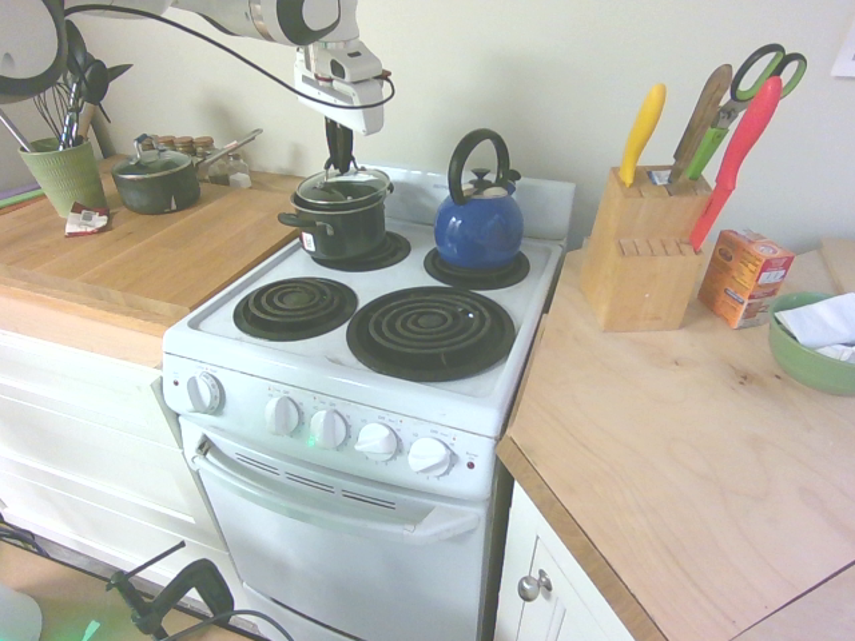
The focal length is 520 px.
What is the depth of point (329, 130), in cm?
86.6
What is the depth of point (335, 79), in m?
0.761
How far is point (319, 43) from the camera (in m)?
0.737
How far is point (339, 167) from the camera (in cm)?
89.4
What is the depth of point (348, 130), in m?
0.844
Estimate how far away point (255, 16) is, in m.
0.653
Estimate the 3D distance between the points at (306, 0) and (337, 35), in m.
0.098
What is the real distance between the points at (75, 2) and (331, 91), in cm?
39.4
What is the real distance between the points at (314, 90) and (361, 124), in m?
0.125
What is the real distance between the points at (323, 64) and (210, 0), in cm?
16.0
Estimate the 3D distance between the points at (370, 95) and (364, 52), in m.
0.064
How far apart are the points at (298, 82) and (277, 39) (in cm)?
18.6
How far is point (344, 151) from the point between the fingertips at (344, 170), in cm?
4.5
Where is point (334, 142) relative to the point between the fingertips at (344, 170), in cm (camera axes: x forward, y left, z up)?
-3.9, 0.9, 3.6
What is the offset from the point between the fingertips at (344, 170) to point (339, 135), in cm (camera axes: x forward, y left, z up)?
-6.0, -0.3, 4.0
